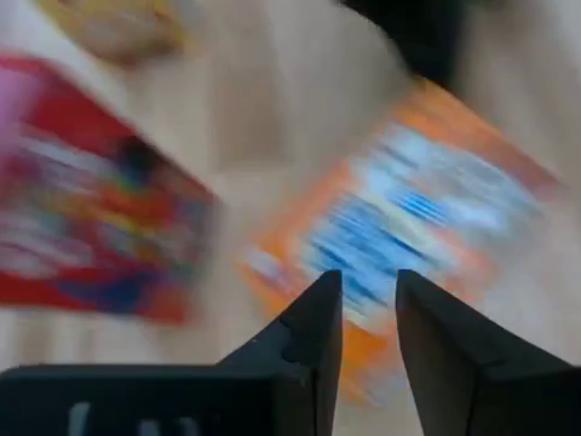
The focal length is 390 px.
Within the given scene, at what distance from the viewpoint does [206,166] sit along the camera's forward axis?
0.242 metres

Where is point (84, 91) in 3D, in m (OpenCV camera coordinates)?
(-0.070, -0.043, 0.142)

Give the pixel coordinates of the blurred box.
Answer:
[427, 218]

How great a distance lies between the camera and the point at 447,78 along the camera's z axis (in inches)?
7.46

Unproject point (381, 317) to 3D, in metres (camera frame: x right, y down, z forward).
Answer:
(0.041, 0.045, 0.174)

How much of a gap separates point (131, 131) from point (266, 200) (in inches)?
3.24

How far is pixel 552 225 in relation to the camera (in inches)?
7.01

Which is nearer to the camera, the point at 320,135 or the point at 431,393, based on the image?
the point at 431,393

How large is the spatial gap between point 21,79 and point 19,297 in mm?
65

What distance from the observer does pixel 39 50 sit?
12.40 inches

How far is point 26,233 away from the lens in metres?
0.128

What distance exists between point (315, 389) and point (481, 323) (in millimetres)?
33

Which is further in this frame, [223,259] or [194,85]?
[194,85]

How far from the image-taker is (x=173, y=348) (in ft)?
0.692

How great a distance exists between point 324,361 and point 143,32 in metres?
0.266

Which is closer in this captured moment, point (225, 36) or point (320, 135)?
point (320, 135)

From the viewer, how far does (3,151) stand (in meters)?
0.119

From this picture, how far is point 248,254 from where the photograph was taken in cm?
21.6
